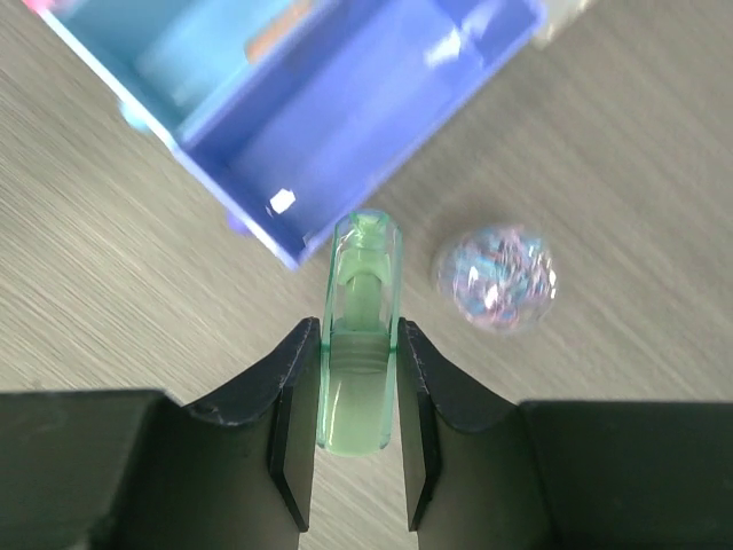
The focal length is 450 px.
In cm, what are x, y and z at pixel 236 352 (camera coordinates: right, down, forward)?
(-8.2, 4.9, 27.9)

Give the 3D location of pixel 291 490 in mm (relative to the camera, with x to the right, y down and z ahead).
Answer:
(-15, 41, 85)

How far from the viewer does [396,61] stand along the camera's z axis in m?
0.267

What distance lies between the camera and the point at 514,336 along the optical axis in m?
0.290

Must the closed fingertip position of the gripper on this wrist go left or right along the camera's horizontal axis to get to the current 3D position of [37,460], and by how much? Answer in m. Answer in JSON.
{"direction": "left", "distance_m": 0.021}

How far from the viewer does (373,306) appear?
0.467ft

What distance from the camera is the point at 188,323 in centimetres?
27.6

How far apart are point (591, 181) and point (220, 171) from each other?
0.226 m

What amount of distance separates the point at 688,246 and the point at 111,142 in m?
0.370

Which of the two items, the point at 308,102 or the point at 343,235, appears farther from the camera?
the point at 308,102

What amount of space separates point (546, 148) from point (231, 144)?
19.1 cm

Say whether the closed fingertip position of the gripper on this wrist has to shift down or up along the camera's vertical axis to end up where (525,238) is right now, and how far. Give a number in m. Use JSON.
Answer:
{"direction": "up", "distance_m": 0.037}

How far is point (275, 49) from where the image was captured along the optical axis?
0.639 ft

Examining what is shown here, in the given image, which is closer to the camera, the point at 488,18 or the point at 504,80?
the point at 488,18

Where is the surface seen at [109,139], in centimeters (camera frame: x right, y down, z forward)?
(-15.3, -8.0, 26.3)

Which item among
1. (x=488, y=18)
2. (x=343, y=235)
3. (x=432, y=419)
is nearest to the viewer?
(x=432, y=419)

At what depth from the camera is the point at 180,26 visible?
25.4 centimetres

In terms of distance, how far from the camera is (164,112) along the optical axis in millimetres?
230

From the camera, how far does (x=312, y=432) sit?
115mm

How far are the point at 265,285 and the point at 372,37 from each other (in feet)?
0.533

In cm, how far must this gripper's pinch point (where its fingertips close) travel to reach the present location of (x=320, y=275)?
13.3

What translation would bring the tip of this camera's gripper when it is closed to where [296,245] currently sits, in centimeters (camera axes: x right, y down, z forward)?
(-3.6, -3.3, 9.2)

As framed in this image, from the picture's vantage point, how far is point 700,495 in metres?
0.030

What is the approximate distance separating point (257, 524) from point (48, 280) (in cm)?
26.8

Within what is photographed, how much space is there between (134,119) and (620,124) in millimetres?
285

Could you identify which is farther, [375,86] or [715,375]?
[715,375]

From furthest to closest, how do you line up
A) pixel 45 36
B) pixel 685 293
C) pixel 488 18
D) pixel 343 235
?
1. pixel 685 293
2. pixel 45 36
3. pixel 488 18
4. pixel 343 235
